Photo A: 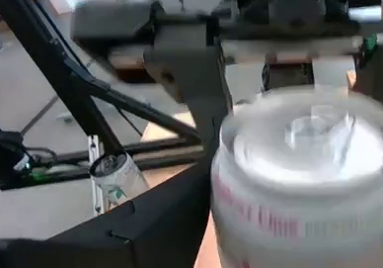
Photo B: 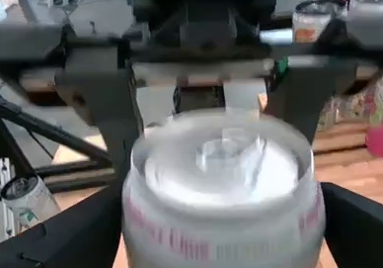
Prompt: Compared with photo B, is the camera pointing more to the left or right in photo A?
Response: left

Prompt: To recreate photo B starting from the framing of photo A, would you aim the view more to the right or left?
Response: right

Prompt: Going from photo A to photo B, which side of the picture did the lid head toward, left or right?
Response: left

